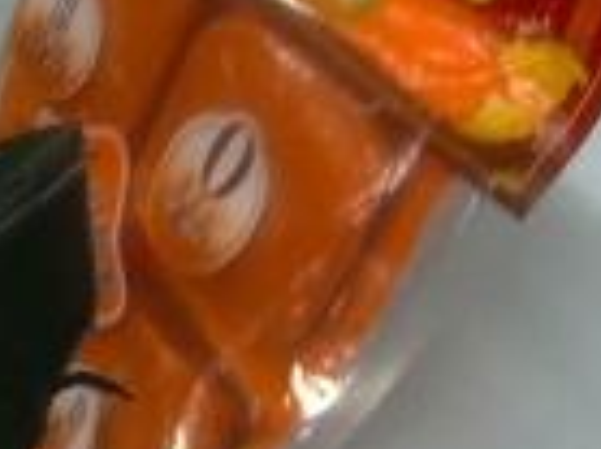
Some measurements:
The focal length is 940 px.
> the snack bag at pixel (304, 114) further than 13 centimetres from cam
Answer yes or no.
yes
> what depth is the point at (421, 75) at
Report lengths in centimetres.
17.5 centimetres from the camera.
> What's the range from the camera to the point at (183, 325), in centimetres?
I'd say 22.4 centimetres.
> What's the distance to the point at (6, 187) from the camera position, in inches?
I'd say 3.2 inches.
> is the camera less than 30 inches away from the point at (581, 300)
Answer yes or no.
yes
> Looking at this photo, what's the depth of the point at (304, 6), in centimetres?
About 19.0 centimetres.
